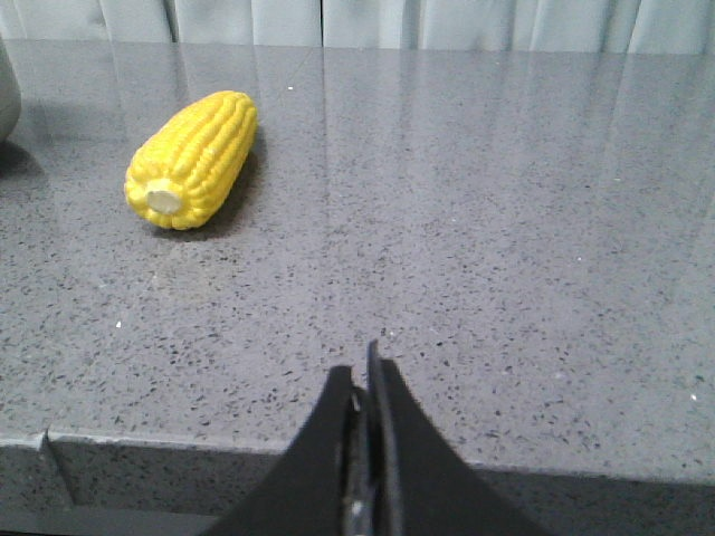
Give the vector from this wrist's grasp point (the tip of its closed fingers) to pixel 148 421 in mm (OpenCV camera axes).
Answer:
(-75, 26, 77)

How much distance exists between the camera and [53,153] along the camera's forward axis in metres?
0.401

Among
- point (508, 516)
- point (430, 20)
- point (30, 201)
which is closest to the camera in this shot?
point (508, 516)

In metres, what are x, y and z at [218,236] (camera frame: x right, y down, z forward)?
(-0.075, -0.010, 0.303)

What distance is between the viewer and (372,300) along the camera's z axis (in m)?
0.254

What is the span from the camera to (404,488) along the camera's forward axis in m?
0.070

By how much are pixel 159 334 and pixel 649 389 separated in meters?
0.195

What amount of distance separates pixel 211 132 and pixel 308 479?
0.892 feet

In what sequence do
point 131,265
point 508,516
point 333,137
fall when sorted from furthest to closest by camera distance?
point 333,137 → point 131,265 → point 508,516

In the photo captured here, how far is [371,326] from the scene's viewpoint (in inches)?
9.34

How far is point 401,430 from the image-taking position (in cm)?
8.5

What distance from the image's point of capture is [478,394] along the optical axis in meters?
0.204

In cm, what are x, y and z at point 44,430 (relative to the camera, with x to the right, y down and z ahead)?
(-10.6, 6.0, 19.0)

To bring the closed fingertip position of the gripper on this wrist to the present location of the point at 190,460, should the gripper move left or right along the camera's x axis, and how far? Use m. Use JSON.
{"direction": "left", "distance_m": 0.058}

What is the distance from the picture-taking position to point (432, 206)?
335 millimetres

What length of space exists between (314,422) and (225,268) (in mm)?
197

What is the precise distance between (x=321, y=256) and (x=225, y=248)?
0.052 m

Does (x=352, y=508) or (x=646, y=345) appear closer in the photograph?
(x=352, y=508)

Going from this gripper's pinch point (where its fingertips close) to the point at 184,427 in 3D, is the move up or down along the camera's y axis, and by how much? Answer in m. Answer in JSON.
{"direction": "down", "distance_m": 0.027}

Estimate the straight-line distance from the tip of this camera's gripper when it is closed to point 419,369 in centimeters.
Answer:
10.2

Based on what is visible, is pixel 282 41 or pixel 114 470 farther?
pixel 282 41

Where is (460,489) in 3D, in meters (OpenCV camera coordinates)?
(0.013, 0.030, 0.070)

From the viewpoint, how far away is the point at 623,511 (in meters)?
0.181

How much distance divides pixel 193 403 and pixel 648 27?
0.728 metres

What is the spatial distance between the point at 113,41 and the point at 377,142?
49.8cm

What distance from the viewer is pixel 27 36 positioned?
2.477 ft

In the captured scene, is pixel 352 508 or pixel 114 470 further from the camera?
pixel 114 470
